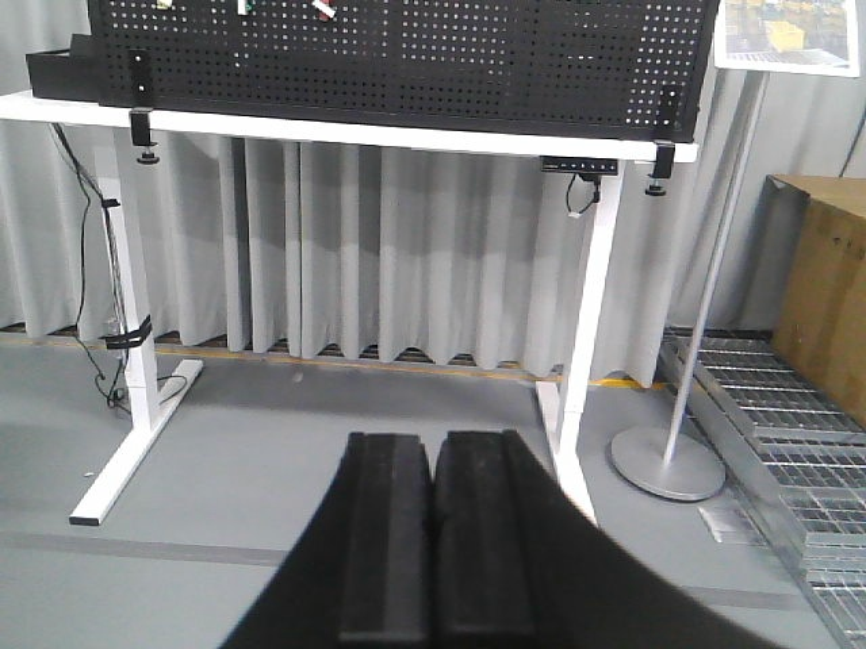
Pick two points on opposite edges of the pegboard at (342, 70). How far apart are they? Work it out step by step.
True span ≈ 97.4 cm
Edges: (102, 70), (704, 70)
Span in the image = 704 - 102 = 602 px
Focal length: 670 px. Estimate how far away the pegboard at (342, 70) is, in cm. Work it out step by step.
Depth = focal length × true span / span in the image = 670 × 97.4 / 602 = 108.4 cm
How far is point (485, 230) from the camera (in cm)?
187.7
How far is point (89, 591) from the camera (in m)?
1.220
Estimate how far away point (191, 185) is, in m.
1.866
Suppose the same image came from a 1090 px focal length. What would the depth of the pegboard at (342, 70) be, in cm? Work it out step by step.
Depth = focal length × true span / span in the image = 1090 × 97.4 / 602 = 176.4 cm
